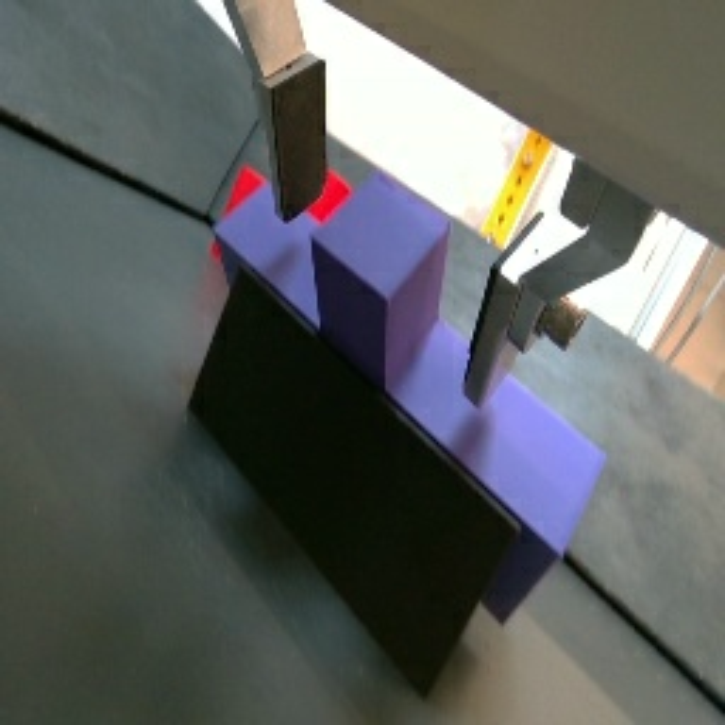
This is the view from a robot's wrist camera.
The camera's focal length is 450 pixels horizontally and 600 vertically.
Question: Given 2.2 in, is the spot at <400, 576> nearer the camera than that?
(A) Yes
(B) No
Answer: B

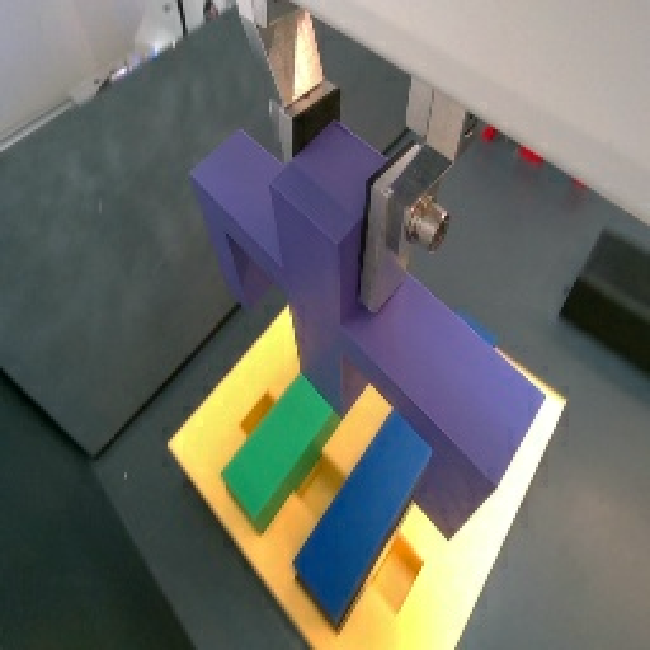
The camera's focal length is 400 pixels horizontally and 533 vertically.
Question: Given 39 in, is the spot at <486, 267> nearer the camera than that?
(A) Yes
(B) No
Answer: A

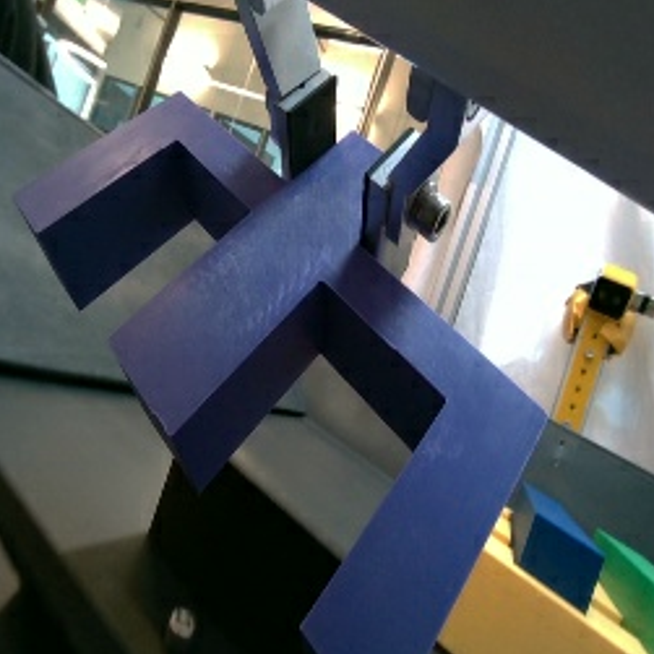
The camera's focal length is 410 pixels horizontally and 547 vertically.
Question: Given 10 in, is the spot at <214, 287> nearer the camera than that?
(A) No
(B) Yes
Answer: B

